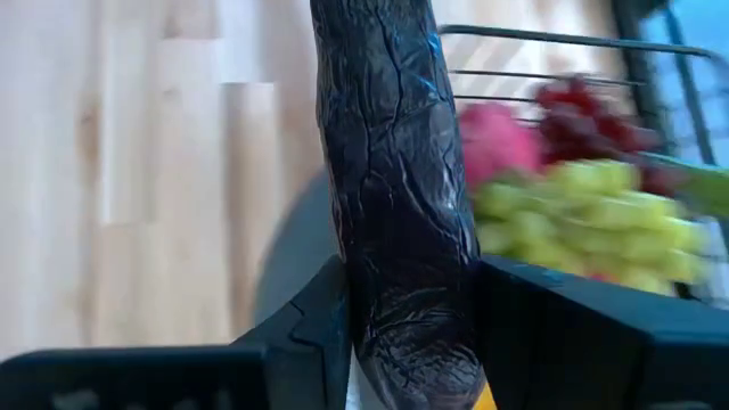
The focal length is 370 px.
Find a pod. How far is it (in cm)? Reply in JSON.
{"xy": [376, 46], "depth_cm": 7.5}
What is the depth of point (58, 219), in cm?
26.1
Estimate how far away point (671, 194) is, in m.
0.24
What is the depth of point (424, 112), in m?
0.07
